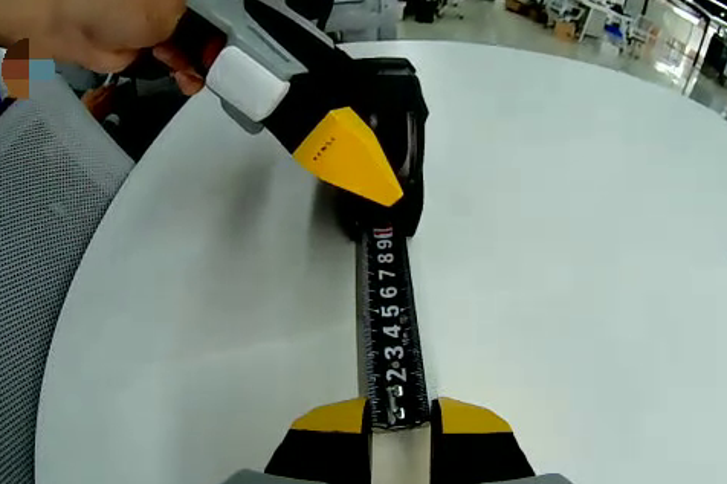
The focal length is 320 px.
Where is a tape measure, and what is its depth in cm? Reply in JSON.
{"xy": [387, 304], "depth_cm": 13.7}
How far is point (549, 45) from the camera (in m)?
2.923
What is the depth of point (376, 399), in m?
0.111
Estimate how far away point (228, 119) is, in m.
0.295
